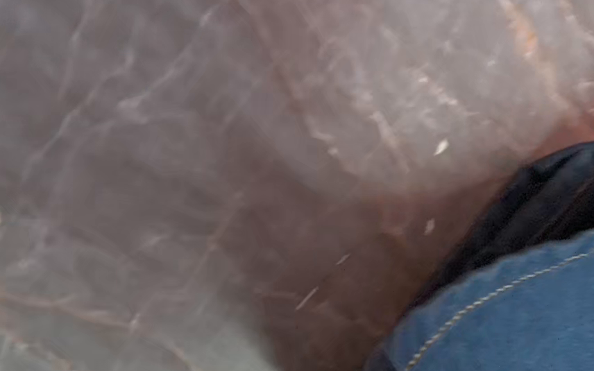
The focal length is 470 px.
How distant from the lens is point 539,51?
0.205 m

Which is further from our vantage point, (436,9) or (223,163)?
(436,9)

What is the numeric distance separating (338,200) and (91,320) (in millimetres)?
82

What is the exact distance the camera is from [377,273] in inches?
6.59

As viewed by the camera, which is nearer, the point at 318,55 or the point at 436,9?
the point at 318,55

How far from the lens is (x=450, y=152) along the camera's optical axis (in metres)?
0.183

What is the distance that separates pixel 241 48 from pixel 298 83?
2.0 cm

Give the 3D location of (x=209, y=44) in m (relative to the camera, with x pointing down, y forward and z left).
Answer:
(-0.036, 0.144, 0.023)

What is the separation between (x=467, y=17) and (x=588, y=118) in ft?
0.293

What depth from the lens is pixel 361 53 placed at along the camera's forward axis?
16.6 centimetres

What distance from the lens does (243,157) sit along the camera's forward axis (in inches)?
5.81

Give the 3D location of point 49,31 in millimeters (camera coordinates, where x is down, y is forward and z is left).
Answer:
(-33, 128, 58)

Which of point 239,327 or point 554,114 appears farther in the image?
point 554,114

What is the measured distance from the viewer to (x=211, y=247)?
0.468 feet

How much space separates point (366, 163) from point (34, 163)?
97 millimetres

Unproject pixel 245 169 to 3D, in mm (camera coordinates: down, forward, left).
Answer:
(-4, 148, 15)

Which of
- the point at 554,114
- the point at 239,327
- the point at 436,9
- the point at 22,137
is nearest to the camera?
the point at 22,137

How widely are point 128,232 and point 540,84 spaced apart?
0.588ft

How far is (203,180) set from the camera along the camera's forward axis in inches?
5.61

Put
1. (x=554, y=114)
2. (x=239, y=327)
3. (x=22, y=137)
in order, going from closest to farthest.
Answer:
(x=22, y=137) → (x=239, y=327) → (x=554, y=114)

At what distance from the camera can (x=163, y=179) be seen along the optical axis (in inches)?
5.41

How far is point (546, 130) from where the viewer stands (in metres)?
0.208

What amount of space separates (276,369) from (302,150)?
0.068m
